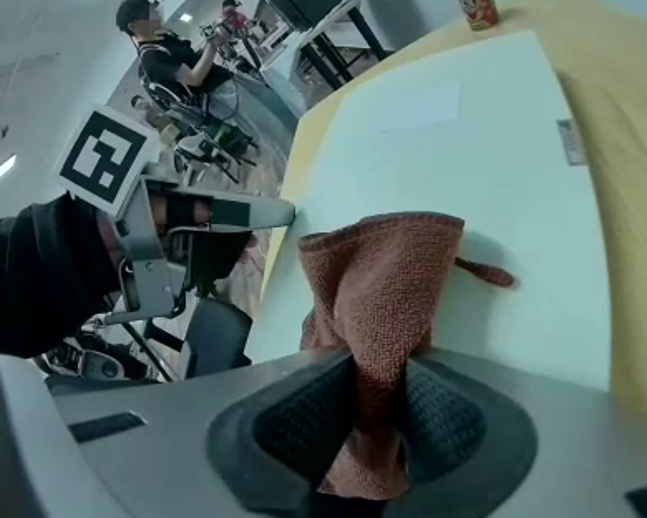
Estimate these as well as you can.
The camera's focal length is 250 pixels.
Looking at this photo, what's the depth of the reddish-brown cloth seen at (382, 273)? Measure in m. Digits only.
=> 0.103
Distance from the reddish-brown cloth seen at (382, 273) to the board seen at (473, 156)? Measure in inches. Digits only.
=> 4.0
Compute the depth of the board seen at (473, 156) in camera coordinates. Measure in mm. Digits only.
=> 131
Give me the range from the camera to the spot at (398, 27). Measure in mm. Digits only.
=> 1326
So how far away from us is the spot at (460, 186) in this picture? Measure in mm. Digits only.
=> 132
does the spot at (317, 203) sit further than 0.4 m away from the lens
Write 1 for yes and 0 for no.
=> 0
